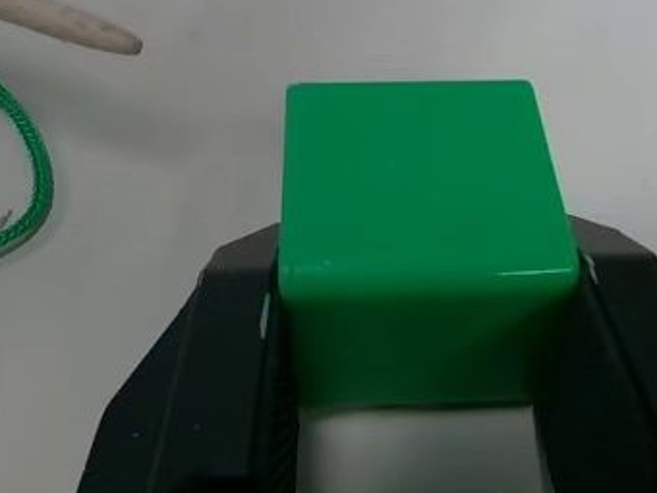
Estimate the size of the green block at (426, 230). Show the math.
Actual span ≈ 3.7 cm
Edges: (425, 84), (429, 405)
Apparent span = √((429 - 425)² + (405 - 84)²) = 321 px
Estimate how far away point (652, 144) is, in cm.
10.9
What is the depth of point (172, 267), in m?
0.102
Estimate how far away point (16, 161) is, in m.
0.114
